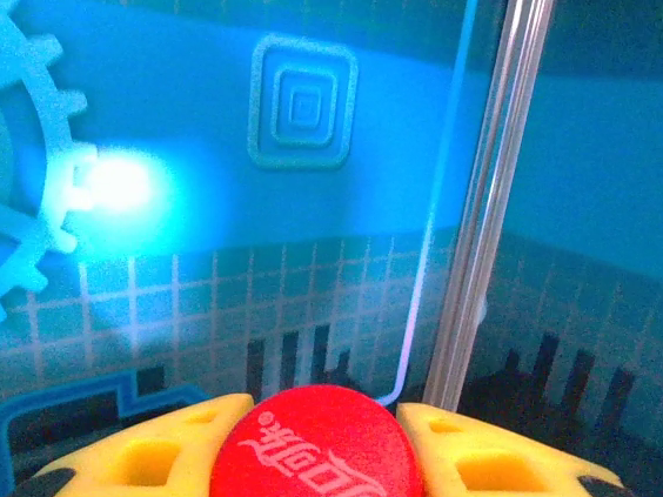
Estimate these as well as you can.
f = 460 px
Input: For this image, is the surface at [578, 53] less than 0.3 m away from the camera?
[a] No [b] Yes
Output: [a]
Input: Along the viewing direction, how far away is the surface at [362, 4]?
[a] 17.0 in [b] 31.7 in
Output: [a]
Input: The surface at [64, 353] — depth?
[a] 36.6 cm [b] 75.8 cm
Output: [a]
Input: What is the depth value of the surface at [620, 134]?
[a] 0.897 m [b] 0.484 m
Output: [b]
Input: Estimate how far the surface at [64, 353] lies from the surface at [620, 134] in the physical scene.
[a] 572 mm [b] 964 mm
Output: [a]
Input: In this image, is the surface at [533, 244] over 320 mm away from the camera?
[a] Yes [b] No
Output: [a]
